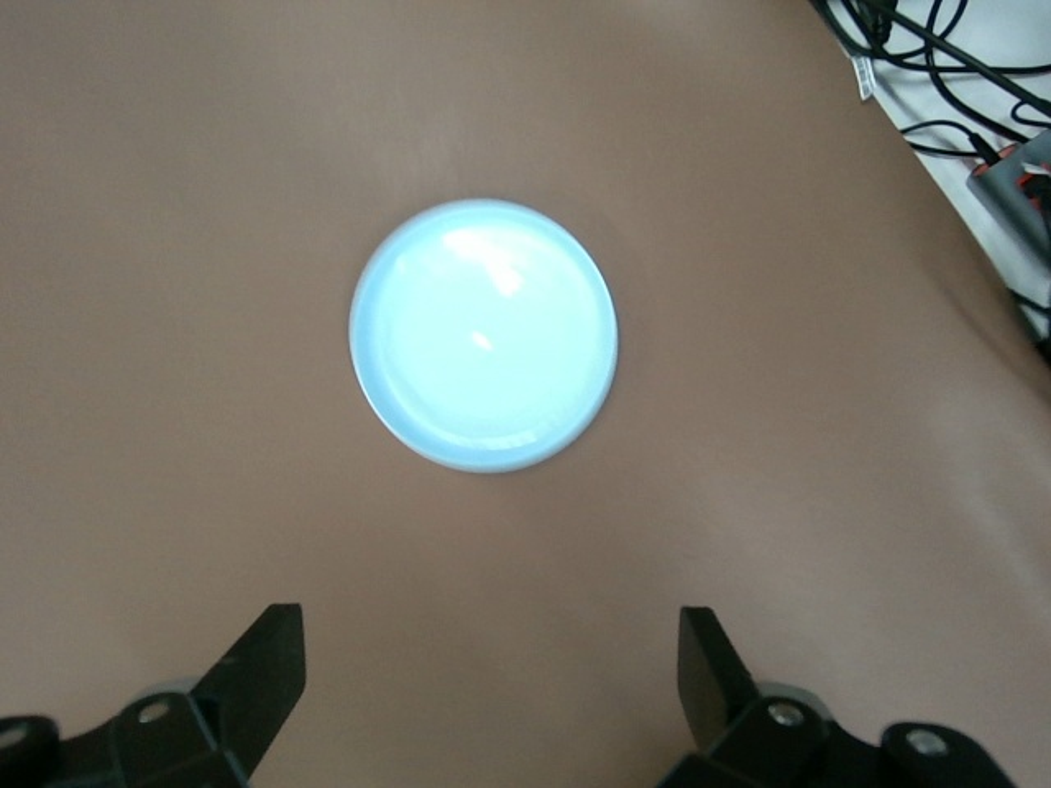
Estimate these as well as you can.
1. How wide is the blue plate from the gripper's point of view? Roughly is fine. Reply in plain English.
The real width of the blue plate is roughly 0.19 m.
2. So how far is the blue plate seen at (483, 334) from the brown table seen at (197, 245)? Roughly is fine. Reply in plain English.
The actual distance between the blue plate and the brown table is close to 0.22 m.
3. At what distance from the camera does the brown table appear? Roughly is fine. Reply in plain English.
The camera is separated from the brown table by 0.46 m.
